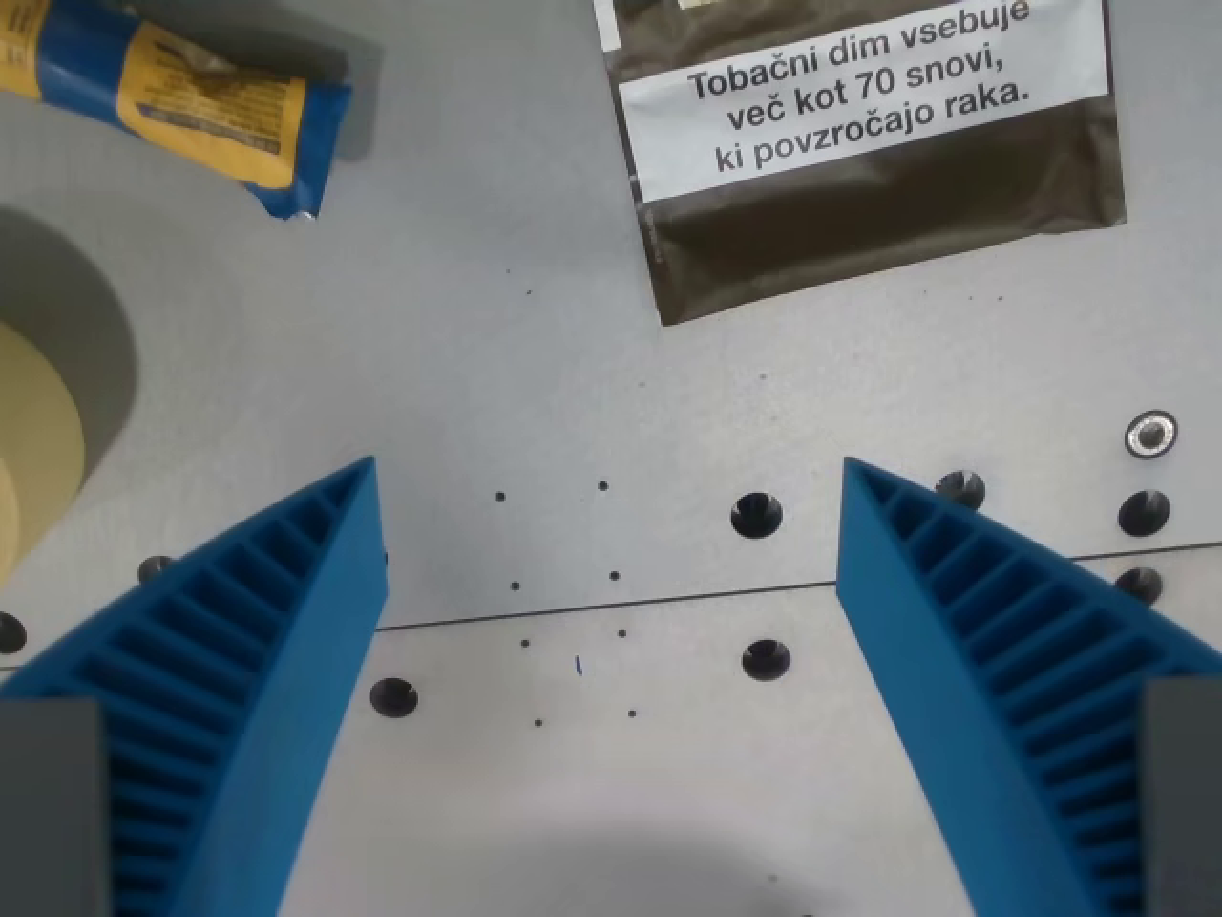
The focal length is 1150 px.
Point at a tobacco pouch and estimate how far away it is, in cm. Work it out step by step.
Position in the image: (869, 153)
Endpoints: (627, 165), (1111, 73)
Size in pixels = sqrt((1111 - 627)^2 + (165 - 73)^2) = 493 px
Real size ≈ 14.3 cm
Depth = focal length * real size / size in pixels = 1150 * 14.3 / 493 = 33.4 cm
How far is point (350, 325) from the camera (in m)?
0.370
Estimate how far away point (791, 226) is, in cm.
35.4
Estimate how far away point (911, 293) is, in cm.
36.7
